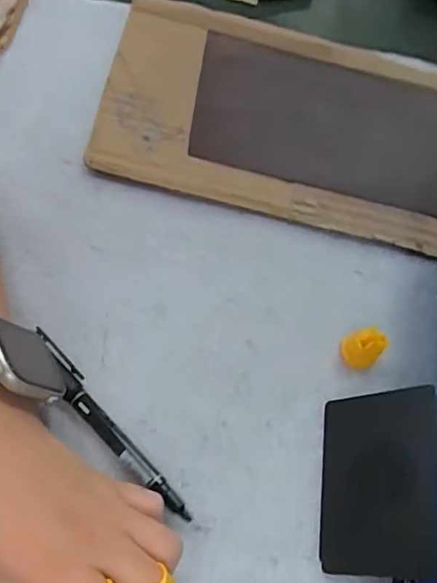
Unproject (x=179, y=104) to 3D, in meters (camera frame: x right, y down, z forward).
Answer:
(-0.028, -0.106, 0.376)

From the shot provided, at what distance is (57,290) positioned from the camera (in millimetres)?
312

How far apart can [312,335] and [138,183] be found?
0.452 ft

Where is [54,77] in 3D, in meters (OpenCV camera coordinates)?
(-0.107, -0.129, 0.386)

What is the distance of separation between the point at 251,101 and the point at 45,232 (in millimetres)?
156

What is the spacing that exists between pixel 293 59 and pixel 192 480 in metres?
0.277

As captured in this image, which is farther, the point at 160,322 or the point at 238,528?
the point at 160,322

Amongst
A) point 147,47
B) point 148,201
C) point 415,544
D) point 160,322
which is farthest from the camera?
point 147,47

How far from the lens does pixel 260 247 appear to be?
34.4 cm

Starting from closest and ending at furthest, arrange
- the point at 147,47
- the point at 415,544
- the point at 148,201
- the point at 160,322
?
the point at 415,544
the point at 160,322
the point at 148,201
the point at 147,47

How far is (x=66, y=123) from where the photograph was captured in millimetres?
364

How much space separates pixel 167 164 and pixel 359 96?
0.133 meters

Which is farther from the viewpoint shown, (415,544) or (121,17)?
(121,17)

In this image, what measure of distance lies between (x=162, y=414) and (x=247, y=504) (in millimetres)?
63

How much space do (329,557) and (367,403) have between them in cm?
8.0

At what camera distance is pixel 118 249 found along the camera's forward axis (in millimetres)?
332

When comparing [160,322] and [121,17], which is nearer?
[160,322]

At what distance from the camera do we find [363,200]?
367mm

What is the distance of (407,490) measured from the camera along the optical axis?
0.832ft

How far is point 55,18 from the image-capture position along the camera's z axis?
415mm

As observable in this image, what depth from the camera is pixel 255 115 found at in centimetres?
39.0

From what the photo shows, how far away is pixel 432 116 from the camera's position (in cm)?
40.7

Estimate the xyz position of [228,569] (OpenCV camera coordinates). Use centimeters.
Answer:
(0.6, 13.1, 24.3)
